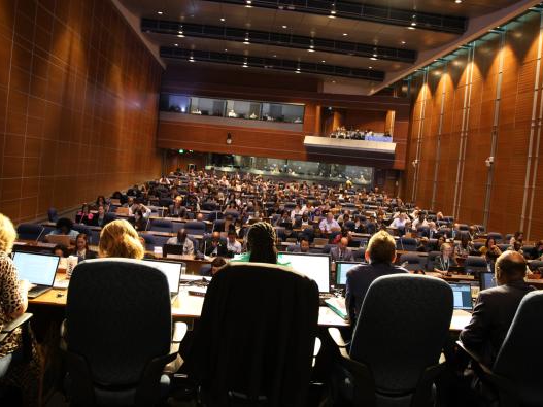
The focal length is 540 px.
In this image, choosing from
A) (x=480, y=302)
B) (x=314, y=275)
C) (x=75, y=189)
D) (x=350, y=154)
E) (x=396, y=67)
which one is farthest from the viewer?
(x=350, y=154)

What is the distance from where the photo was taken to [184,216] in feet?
47.6

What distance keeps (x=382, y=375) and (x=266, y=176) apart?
111 feet

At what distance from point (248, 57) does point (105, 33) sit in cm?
1271

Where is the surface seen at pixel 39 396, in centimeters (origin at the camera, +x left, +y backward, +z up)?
(172, -404, -143)

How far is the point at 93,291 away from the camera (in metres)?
2.85

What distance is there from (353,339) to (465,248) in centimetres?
1071

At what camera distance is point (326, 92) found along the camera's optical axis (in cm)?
3503

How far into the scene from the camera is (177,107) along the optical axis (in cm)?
3377

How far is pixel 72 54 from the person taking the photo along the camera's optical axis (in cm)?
1542

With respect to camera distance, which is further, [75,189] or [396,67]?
[396,67]

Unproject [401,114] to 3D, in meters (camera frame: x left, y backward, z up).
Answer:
(-7.76, -32.15, 5.29)

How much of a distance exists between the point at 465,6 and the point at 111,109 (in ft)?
43.6

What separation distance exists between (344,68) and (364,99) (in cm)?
363

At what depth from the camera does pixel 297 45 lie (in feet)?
81.8

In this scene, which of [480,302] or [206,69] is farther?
[206,69]

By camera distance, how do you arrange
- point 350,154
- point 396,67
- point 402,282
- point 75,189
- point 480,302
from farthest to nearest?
1. point 350,154
2. point 396,67
3. point 75,189
4. point 480,302
5. point 402,282

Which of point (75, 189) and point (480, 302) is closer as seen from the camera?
point (480, 302)

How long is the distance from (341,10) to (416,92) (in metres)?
12.3

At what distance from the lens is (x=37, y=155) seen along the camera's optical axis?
1370cm

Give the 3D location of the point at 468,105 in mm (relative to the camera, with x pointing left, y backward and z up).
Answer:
(-8443, -23037, 4199)

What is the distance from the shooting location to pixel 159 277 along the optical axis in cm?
282

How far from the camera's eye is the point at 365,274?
3758mm
